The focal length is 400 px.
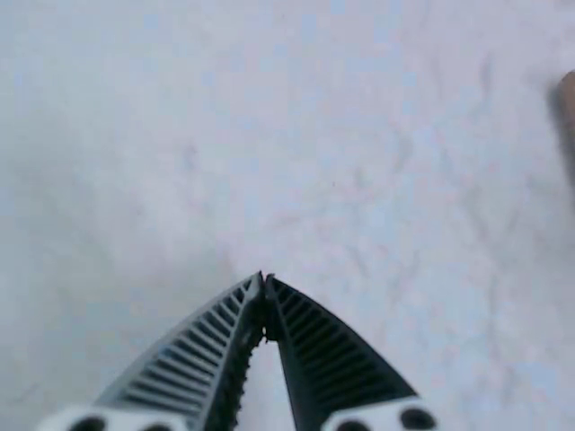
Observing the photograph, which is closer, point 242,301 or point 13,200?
point 242,301

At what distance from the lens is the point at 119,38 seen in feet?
0.61

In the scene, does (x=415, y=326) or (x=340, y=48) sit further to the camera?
(x=340, y=48)

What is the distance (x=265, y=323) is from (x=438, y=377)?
7.0cm

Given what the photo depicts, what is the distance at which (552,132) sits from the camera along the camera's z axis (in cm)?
16.1

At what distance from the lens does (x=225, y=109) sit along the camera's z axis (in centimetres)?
17.5

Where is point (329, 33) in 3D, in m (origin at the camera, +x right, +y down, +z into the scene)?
(0.018, -0.080, 0.179)

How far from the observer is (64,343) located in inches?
6.21

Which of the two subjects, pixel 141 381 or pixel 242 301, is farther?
pixel 242 301

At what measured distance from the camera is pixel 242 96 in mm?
176

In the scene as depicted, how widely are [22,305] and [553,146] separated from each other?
219 mm

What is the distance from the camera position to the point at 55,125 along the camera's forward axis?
179 millimetres

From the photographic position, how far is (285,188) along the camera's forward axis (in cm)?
16.5

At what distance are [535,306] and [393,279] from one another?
50mm

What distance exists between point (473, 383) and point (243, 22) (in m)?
0.17

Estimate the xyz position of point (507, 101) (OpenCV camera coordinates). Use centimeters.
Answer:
(8.9, -4.6, 16.5)

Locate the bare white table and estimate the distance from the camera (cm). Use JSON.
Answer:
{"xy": [287, 135], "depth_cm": 17.0}

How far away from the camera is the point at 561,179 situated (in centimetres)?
15.7
